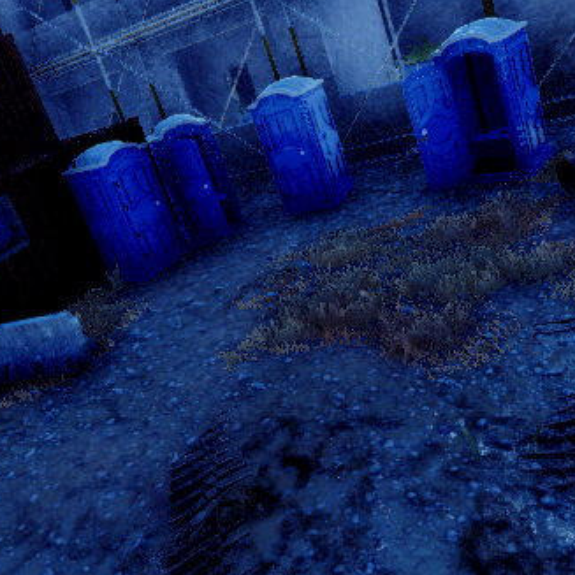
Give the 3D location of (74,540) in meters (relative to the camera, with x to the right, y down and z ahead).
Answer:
(-1.75, 2.02, 5.02)

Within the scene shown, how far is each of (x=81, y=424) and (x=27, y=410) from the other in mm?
1178

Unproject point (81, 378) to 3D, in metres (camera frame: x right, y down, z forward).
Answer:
(-2.65, 1.11, 7.49)

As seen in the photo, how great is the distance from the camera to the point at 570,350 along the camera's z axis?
4931mm

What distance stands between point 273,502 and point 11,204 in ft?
23.0

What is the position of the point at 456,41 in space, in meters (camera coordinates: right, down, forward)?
(2.54, -3.71, 7.98)

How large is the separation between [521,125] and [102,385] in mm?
6873

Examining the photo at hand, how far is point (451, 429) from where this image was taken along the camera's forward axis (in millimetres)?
4625

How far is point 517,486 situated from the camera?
3.99 meters

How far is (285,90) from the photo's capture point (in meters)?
9.54

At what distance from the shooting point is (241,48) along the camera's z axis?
20426 millimetres

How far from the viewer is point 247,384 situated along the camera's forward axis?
611 cm

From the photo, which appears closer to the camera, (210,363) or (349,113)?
(210,363)

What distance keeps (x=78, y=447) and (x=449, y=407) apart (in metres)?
3.76

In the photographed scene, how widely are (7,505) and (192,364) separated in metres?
2.23

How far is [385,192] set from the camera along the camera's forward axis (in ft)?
33.3

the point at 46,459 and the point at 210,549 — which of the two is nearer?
the point at 210,549

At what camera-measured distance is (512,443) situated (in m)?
4.32

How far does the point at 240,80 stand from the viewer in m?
25.1

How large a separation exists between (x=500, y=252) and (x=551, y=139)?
4.31m

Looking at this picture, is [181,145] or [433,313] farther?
[181,145]

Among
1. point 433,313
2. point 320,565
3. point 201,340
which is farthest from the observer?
point 201,340

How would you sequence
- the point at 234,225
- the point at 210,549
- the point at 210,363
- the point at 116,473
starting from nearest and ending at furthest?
the point at 210,549
the point at 116,473
the point at 210,363
the point at 234,225
